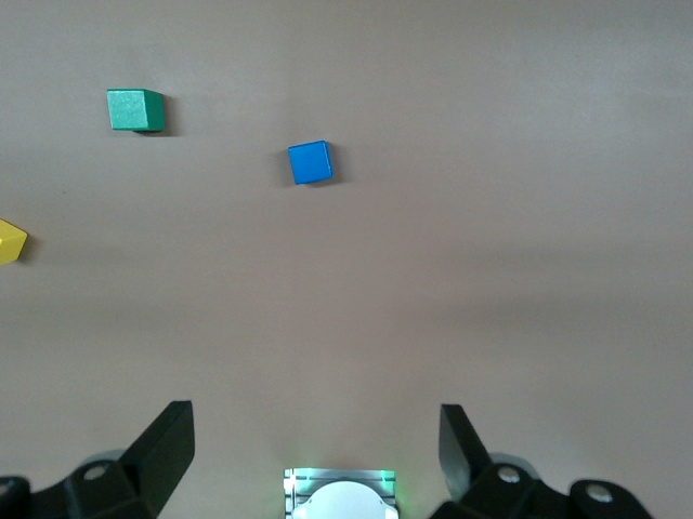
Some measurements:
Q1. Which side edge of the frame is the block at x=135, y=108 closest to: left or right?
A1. Left.

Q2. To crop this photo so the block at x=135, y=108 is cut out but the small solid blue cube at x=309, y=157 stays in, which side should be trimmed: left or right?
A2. Left.

